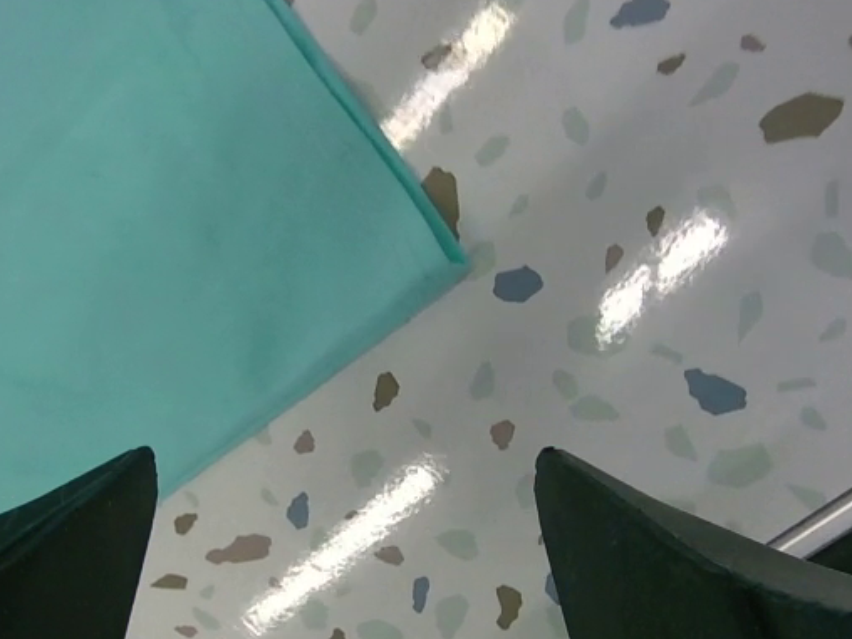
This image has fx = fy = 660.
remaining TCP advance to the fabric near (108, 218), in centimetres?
About 12.5 centimetres
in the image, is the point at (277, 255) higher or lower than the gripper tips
Higher
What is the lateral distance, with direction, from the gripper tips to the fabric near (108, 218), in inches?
Left 3.5 inches
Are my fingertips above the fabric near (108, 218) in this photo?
No
